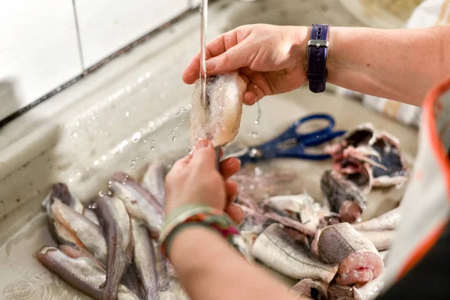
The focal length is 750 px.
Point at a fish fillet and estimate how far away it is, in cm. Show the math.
Position in the image: (289, 256)
Edges: (256, 238), (332, 278)
Size in pixels = √((332 − 256)² + (278 − 238)²) = 86 px
Real size ≈ 10.2 cm
Depth = focal length × real size ÷ size in pixels = 750 × 10.2 ÷ 86 = 89.0 cm
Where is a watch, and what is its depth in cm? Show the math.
Position in the image: (317, 58)
Edges: (316, 92), (319, 24)
Size in pixels = √((319 − 316)² + (92 − 24)²) = 68 px
Real size ≈ 7.8 cm
Depth = focal length × real size ÷ size in pixels = 750 × 7.8 ÷ 68 = 86.0 cm
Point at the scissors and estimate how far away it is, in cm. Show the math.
Position in the image: (293, 142)
Edges: (233, 155), (346, 131)
Size in pixels = √((346 − 233)² + (155 − 131)²) = 116 px
Real size ≈ 16.9 cm
Depth = focal length × real size ÷ size in pixels = 750 × 16.9 ÷ 116 = 109.3 cm
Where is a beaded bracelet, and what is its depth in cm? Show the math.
Position in the image: (196, 219)
Edges: (161, 229), (230, 218)
Size in pixels = √((230 − 161)² + (229 − 218)²) = 70 px
Real size ≈ 6.2 cm
Depth = focal length × real size ÷ size in pixels = 750 × 6.2 ÷ 70 = 66.4 cm
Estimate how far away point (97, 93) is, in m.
1.020
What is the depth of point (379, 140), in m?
1.087
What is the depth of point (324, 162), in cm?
110.1
